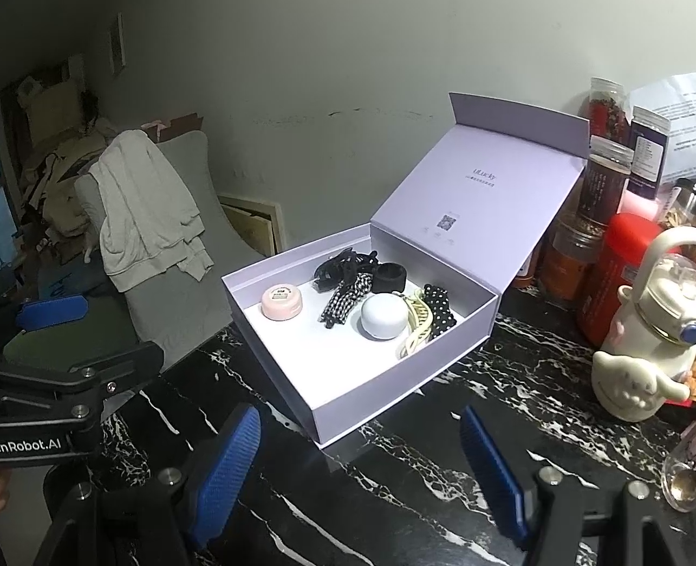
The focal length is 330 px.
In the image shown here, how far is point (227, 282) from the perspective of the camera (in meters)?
0.383

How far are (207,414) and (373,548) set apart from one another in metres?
0.201

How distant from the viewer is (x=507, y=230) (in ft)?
1.137

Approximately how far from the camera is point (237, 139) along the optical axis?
96.8cm

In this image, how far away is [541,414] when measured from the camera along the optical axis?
26.3cm

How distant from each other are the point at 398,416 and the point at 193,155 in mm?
976

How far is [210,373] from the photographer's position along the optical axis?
0.336m

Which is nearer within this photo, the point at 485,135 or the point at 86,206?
the point at 485,135

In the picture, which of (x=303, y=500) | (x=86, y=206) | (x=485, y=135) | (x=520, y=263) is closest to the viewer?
(x=303, y=500)

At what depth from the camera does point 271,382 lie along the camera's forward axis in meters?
0.322

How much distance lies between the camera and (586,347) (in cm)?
32.5

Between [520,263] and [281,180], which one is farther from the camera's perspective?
[281,180]

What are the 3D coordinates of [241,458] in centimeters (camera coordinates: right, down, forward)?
(-3.5, 5.6, 9.3)

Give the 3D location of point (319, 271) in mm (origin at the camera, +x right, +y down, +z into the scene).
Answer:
(-36, -14, 428)

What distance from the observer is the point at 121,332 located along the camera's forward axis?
875 millimetres

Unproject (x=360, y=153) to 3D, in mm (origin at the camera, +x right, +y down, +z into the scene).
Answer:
(27, -295, 716)

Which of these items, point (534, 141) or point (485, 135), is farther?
point (485, 135)

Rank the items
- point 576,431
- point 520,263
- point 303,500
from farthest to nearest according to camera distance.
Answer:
point 520,263 > point 576,431 > point 303,500

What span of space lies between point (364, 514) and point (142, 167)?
0.974 metres

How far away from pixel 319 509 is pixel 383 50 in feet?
2.411

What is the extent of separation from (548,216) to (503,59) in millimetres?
323

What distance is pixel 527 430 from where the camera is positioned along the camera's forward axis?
25.1 centimetres

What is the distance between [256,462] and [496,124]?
51.4 cm
